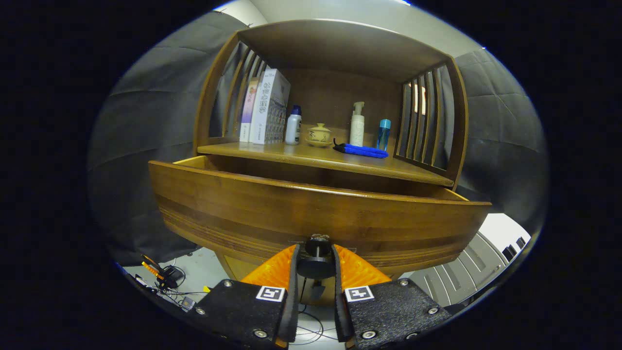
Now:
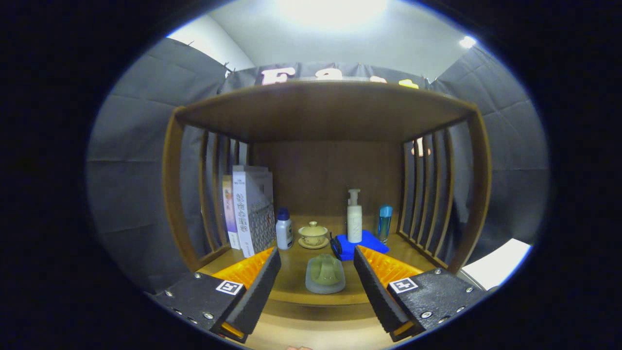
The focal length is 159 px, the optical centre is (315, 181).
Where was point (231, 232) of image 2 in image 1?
[245, 123]
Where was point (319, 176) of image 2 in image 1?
[329, 95]
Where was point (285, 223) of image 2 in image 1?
[297, 117]
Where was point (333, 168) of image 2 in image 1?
[342, 91]
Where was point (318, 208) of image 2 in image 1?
[324, 121]
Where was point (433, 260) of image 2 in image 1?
[429, 168]
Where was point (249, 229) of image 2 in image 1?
[267, 111]
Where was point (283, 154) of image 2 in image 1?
[301, 77]
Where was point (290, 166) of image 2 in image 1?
[306, 86]
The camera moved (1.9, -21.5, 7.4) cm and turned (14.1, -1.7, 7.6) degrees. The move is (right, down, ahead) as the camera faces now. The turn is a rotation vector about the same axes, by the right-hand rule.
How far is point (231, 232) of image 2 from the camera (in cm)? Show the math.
Same point in image 1: (245, 123)
Lens distortion: too large to triangulate
Depth by eye ≈ 36.4 cm
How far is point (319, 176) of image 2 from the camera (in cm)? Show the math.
Same point in image 1: (329, 95)
Lens distortion: too large to triangulate
Depth by eye ≈ 50.6 cm
